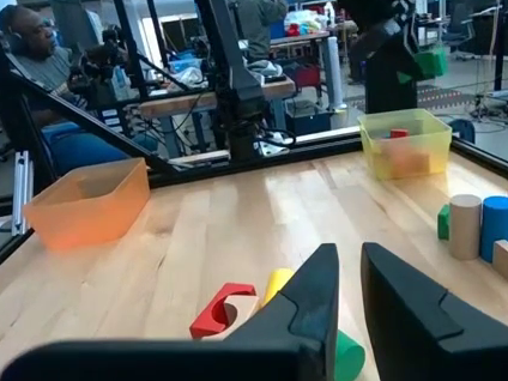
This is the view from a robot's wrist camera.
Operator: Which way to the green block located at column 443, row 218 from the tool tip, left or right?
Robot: right
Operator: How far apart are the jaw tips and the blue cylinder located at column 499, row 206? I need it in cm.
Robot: 30.4 centimeters
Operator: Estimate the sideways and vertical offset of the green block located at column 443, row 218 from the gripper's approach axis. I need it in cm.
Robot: 13.8 centimeters to the right, 11.4 centimeters down
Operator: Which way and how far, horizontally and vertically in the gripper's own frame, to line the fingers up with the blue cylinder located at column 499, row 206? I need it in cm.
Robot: 16.7 centimeters to the right, 7.8 centimeters down
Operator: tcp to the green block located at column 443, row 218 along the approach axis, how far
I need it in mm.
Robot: 300 millimeters
